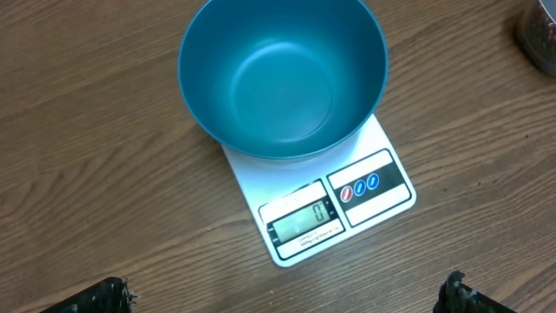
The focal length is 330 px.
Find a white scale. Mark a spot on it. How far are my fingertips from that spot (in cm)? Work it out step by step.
Where the fingertips would meet: pixel (284, 296), depth: about 9.5 cm
White scale: pixel (321, 197), depth: about 31.3 cm
Ahead = object depth - fingertip depth = 31.3 - 9.5 = 21.8 cm
Right of the fingertips: about 3.3 cm
Down from the fingertips: about -1.9 cm
Distance = sqrt(ahead^2 + right^2 + down^2) = sqrt(21.8^2 + 3.3^2 + (-1.9)^2) = 22.1 cm
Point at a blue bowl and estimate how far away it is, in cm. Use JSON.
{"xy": [283, 66], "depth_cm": 32.5}
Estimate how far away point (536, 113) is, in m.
0.348
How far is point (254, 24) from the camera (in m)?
0.306
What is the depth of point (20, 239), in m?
0.332
